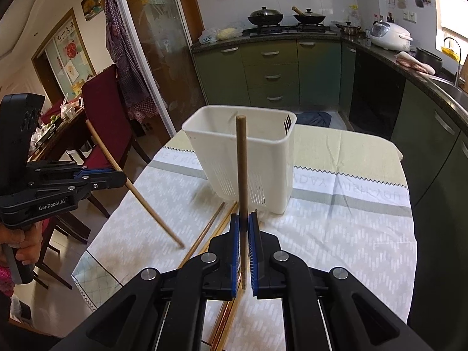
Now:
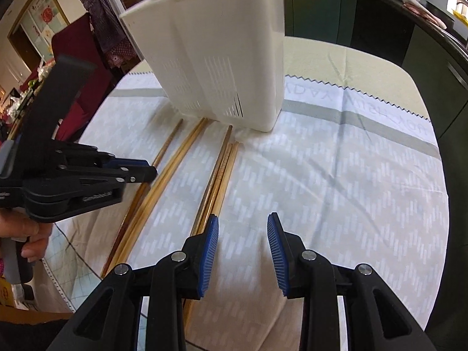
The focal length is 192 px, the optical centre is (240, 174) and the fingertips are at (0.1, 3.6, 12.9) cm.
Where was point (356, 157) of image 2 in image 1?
[340, 228]
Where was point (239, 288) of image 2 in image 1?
[262, 312]
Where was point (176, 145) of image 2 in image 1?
[218, 221]
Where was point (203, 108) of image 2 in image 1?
[236, 195]
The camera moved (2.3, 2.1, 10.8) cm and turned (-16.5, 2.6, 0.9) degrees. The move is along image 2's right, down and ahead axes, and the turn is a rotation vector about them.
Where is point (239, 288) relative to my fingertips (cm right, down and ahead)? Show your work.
Match in image 1: (262, 312)
Lens distortion: too large to triangulate
Depth ≈ 14.3 cm
Right of the camera ≈ -0.1 cm
Down from the camera ≈ 9.8 cm
From the fingertips = (right, down, depth) - fingertips = (-0.1, 9.8, 14.3) - (0.1, 3.6, 12.9) = (-0.2, 6.2, 1.4) cm
Would closing now pinch that exact spot? no
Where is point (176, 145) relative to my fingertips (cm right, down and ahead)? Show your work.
Match in image 1: (218, 221)
Lens distortion: small
With the camera's turn undone = (218, 221) rotated by (16.5, -2.6, -0.9) degrees = (210, 165)
Shift in x = 210 - 176 = 34 px
Pixels from centre = 210 - 240 = -30 px
Depth = (focal length * move right - pixels from centre * move ahead) / shift = (192 * 2.3 - (-30) * 10.8) / 34 = (441.6 - (-324)) / 34 = 765.6 / 34 = 22.5 cm
Right of the camera ≈ -7.9 cm
Down from the camera ≈ -3.6 cm
From the fingertips = (right, down, depth) - fingertips = (-7.9, -3.6, 22.5) - (0.1, 3.6, 12.9) = (-8.0, -7.2, 9.6) cm
Would closing now pinch that exact spot? no
